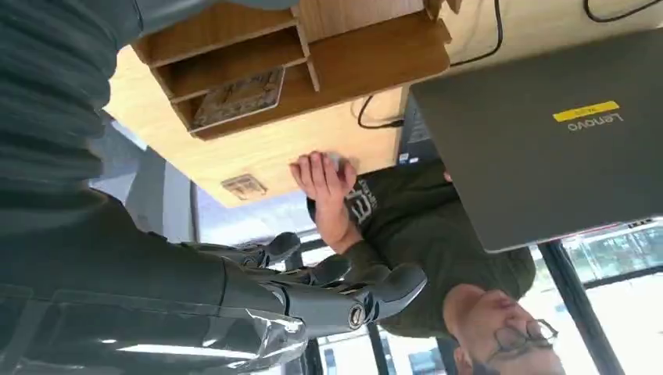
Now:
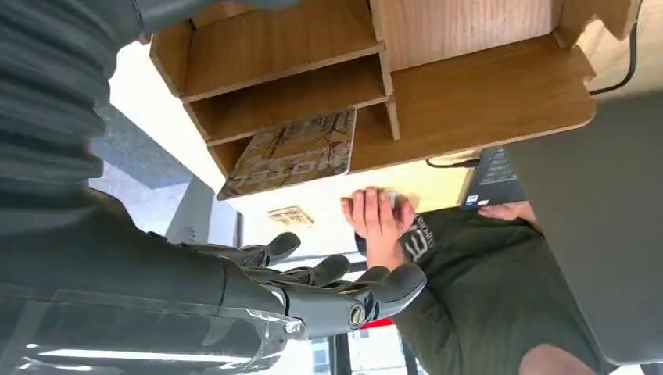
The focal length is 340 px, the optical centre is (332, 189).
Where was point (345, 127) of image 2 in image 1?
[276, 80]
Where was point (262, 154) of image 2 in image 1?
[216, 102]
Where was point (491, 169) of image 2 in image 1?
[415, 128]
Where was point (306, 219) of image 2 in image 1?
[258, 186]
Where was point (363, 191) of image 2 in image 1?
[308, 156]
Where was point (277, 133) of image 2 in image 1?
[226, 89]
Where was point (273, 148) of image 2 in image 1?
[224, 98]
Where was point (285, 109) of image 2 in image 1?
[231, 71]
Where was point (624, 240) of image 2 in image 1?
[501, 168]
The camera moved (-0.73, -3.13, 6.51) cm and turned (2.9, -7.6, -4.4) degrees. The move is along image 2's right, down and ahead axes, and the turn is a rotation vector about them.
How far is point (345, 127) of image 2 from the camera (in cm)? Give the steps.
Same point in image 1: (276, 80)
Lens distortion: small
Without the rotation = (276, 80) rotated by (-2.9, 7.6, 4.4) degrees = (330, 98)
Parallax in y = 98 − 127 = -29 px
Pixels from centre = 98 − 189 = -91 px
Depth = (focal length × move down − pixels from centre × move ahead) / parallax = (340 × (-3.13) − (-91) × 6.51) / (-29) = (-1064.2 − (-592.41)) / (-29) = -471.79 / (-29) = 16.3 cm
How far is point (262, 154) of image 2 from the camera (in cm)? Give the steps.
Same point in image 1: (216, 102)
Lens distortion: small
Without the rotation = (216, 102) rotated by (-2.9, 7.6, 4.4) degrees = (271, 116)
Parallax in y = 116 − 154 = -38 px
Pixels from centre = 116 − 189 = -73 px
Depth = (focal length × move down − pixels from centre × move ahead) / parallax = (340 × (-3.13) − (-73) × 6.51) / (-38) = (-1064.2 − (-475.23)) / (-38) = -588.97 / (-38) = 15.5 cm
